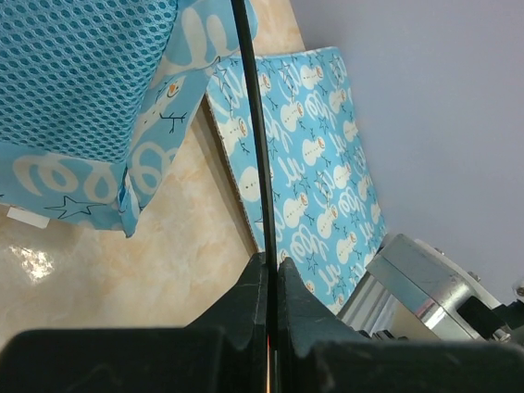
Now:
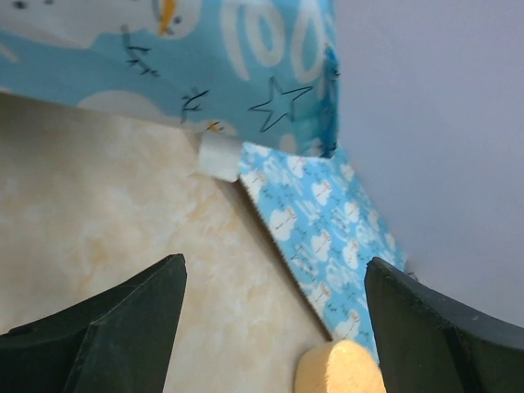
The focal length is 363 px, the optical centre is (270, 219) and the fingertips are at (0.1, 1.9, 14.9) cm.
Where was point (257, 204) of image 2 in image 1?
[230, 158]
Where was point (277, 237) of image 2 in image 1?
[244, 197]
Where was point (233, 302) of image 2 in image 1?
[179, 259]
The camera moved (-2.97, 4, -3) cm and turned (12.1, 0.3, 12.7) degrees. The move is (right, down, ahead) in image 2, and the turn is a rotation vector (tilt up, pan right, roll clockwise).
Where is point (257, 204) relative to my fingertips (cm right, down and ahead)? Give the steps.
Same point in image 1: (230, 158)
Lens distortion: small
With the camera's turn undone = (230, 158) rotated by (-12.1, -0.3, -12.7) degrees = (225, 245)
Shift in y = 245 - 204 = 41 px
Pixels from centre = 245 - 219 = 26 px
Depth = (focal length × move down - pixels from centre × move ahead) / shift = (363 × 4 - 26 × (-3)) / 41 = (1452 - (-78)) / 41 = 1530 / 41 = 37.3 cm
Right of the camera = (x - centre x) × depth / focal length = (257 - 270) × 37.3 / 363 = -1.3 cm
Down from the camera = (y - centre y) × depth / focal length = (204 - 219) × 37.3 / 363 = -1.5 cm
From the fingertips = (right, down, depth) - fingertips = (-1.3, -1.5, 37.3) - (0.1, 1.9, 14.9) = (-1.4, -3.4, 22.4) cm
Between the fingers? no
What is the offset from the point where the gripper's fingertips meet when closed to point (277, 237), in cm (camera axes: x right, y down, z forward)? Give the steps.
Same point in image 1: (244, 197)
Lens distortion: small
With the camera's turn undone = (244, 197) rotated by (-12.1, -0.3, -12.7) degrees = (246, 280)
Shift in y = 280 - 237 = 43 px
Pixels from centre = 280 - 219 = 61 px
Depth = (focal length × move down - pixels from centre × move ahead) / shift = (363 × 4 - 61 × (-3)) / 43 = (1452 - (-183)) / 43 = 1635 / 43 = 38.0 cm
Right of the camera = (x - centre x) × depth / focal length = (277 - 270) × 38.0 / 363 = 0.7 cm
Down from the camera = (y - centre y) × depth / focal length = (237 - 219) × 38.0 / 363 = 1.9 cm
From the fingertips = (right, down, depth) - fingertips = (0.7, 1.9, 38.0) - (0.1, 1.9, 14.9) = (0.6, 0.0, 23.1) cm
Between the fingers? no
